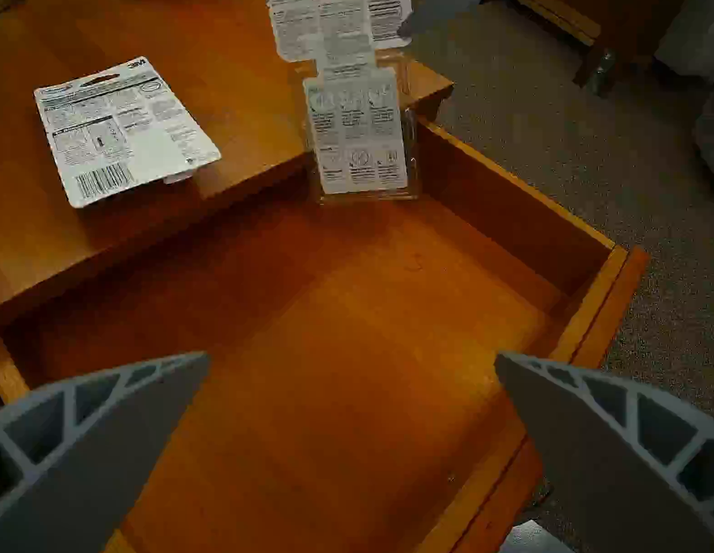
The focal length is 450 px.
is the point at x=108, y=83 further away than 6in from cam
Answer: yep
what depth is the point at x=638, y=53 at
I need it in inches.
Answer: 86.0in
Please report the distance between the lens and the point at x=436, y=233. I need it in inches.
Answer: 18.8in
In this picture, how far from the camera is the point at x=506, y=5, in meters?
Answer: 2.756m
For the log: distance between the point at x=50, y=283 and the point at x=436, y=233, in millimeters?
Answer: 359mm
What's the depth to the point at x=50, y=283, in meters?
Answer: 0.243m
